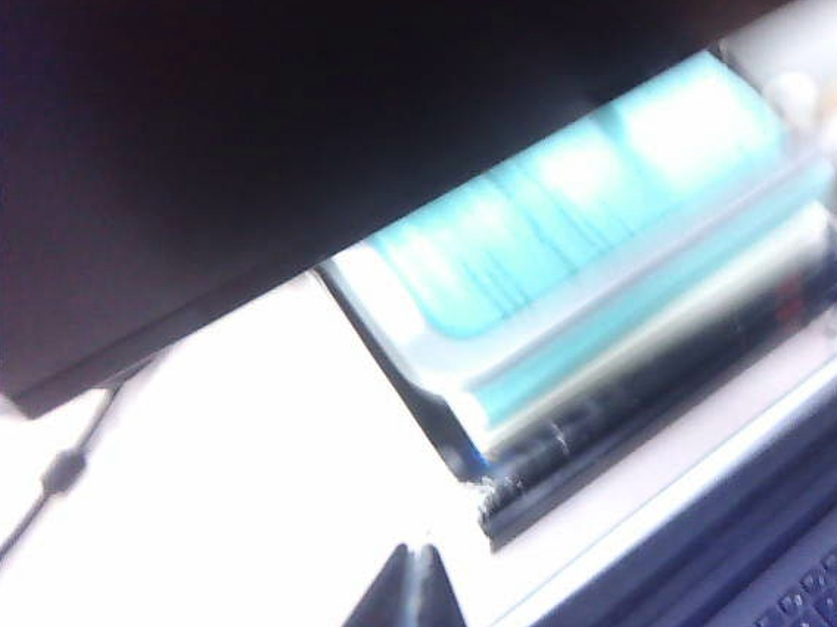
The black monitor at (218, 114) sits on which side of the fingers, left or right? left
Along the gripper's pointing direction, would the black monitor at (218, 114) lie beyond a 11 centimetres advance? no
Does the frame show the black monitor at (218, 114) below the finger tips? no
